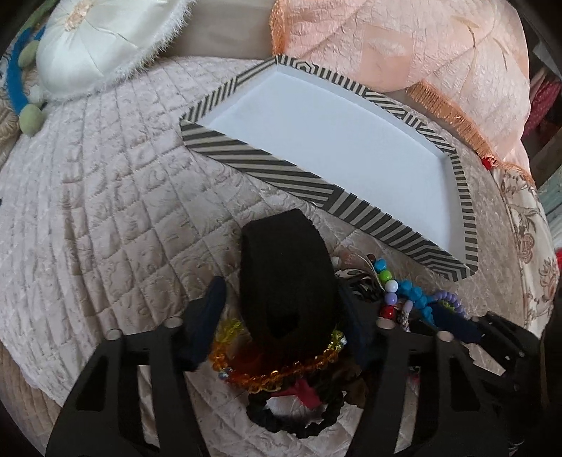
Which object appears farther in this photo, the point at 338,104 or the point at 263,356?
the point at 338,104

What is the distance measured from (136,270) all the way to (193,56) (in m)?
0.446

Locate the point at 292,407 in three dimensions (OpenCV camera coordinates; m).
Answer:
(0.010, 0.121, 0.111)

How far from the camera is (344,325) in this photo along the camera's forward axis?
0.301ft

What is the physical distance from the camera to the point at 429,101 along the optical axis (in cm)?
31.5

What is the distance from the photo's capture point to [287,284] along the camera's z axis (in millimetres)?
109

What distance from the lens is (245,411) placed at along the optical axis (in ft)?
0.351

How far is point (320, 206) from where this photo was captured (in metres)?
0.184

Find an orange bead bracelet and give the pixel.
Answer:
(281, 373)

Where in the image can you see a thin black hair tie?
(298, 426)

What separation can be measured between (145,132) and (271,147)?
14.8 centimetres

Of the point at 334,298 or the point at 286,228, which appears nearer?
the point at 334,298

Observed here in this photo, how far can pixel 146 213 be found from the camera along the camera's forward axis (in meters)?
0.157

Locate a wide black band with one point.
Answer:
(285, 281)

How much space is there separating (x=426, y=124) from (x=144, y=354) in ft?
1.750

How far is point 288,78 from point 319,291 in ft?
1.038

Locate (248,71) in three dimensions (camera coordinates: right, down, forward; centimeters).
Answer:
(-3.7, -20.0, 21.8)

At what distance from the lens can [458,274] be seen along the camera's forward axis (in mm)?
164

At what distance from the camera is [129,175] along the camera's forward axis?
0.169 m

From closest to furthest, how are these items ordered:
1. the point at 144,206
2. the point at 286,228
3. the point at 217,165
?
the point at 286,228 → the point at 144,206 → the point at 217,165
